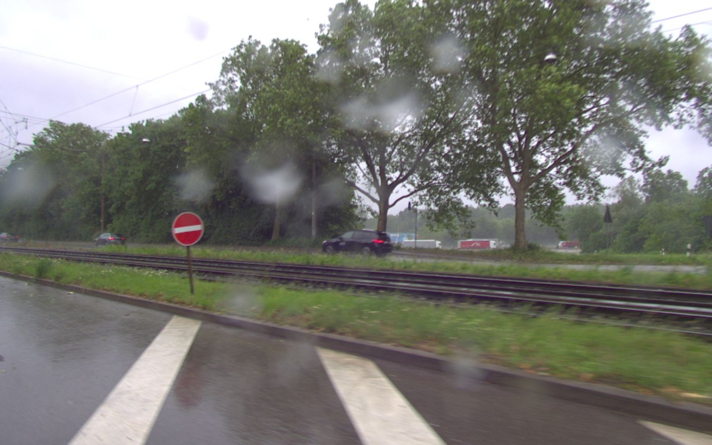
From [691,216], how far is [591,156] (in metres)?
64.4

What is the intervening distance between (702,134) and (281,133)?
79.2ft

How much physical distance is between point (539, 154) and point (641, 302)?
80.6 ft

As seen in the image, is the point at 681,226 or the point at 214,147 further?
the point at 681,226

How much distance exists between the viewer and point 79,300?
36.3 feet

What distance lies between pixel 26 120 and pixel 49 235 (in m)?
61.1

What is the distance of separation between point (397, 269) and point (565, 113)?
49.1 ft

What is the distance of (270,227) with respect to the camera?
4302 cm

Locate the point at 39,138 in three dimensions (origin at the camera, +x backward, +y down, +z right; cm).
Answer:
(-7457, -1277, -4927)

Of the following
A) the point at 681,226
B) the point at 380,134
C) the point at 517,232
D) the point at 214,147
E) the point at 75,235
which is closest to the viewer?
the point at 380,134

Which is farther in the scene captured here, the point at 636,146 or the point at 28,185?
the point at 28,185

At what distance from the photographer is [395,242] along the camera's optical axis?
1061 inches

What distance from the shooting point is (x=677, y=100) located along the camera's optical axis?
2421 centimetres

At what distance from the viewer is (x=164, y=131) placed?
54291 millimetres

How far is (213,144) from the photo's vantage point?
3987 centimetres

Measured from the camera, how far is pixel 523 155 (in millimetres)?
29256

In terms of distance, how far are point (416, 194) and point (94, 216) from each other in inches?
2050

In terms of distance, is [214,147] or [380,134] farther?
[214,147]

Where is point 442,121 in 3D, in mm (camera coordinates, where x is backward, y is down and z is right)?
(-35298, -7204, 6423)

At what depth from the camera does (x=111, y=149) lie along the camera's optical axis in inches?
2787

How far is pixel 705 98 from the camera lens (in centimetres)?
2423

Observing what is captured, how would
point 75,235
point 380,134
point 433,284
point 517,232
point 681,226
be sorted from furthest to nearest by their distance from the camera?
1. point 681,226
2. point 75,235
3. point 517,232
4. point 380,134
5. point 433,284

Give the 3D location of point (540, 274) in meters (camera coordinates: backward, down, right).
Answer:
(-12.61, 1.34, 4.83)
